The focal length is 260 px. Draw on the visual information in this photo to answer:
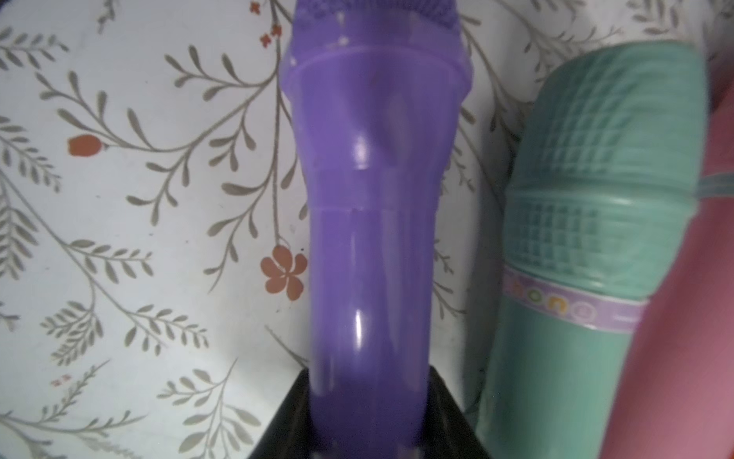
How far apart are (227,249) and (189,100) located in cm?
5.1

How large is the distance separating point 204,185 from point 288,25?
0.204 ft

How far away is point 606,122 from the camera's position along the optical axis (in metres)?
0.069

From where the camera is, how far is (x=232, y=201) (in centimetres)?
9.7

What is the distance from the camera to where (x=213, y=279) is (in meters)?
0.098

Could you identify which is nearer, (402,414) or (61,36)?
(402,414)

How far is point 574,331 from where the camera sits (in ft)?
0.247

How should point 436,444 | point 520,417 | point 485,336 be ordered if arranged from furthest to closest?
point 485,336 → point 520,417 → point 436,444

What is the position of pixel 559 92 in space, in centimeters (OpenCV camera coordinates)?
(5.7, -3.8, 7.9)

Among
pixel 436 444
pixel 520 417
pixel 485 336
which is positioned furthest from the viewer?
pixel 485 336

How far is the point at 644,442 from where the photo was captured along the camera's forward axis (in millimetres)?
93

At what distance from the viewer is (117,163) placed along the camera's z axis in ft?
0.302

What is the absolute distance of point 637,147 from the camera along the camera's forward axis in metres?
0.066

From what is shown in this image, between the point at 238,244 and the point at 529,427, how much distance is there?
0.113 metres

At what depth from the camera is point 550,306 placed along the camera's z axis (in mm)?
78

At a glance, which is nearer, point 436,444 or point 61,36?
point 436,444

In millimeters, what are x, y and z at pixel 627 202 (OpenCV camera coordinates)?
(65, -6, 67)

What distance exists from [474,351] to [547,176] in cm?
7.0

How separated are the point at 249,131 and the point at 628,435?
0.171 meters

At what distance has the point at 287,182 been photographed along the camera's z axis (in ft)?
0.323

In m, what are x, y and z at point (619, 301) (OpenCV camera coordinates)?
(0.068, 0.018, 0.071)

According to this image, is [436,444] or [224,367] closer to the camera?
[436,444]

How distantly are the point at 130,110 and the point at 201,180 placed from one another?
3.2 centimetres
